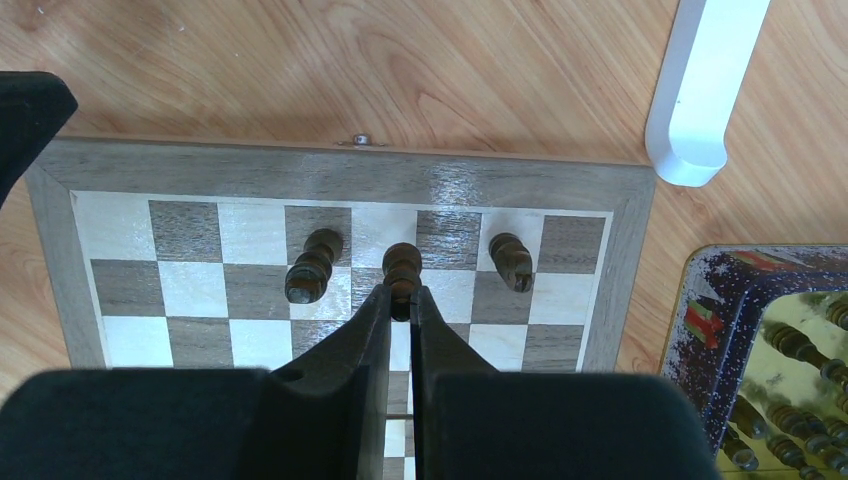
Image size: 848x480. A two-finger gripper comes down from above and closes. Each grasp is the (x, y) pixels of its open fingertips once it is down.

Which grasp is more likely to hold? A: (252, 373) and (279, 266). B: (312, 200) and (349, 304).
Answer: B

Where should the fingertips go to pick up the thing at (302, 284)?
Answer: [[285, 255], [346, 263]]

